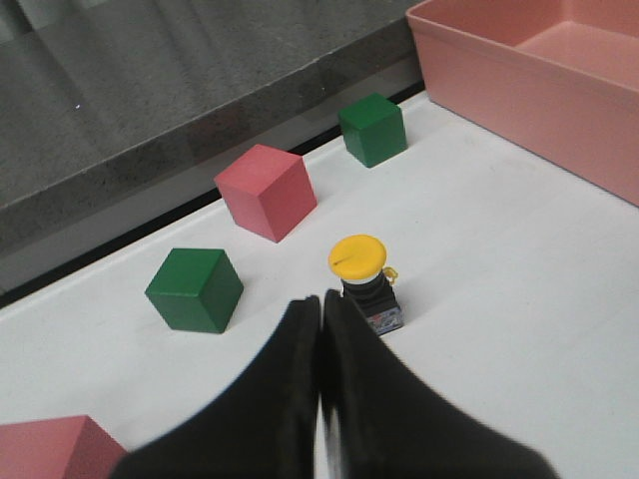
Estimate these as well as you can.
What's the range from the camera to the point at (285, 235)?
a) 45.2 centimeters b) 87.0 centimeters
a
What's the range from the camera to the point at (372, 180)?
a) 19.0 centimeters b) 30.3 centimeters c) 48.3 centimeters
c
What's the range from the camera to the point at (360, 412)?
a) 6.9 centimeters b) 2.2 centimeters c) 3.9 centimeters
a
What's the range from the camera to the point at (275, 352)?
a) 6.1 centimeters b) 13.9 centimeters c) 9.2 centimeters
c
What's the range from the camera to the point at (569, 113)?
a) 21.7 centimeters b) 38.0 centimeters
b
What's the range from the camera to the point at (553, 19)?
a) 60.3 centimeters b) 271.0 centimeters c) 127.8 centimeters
a
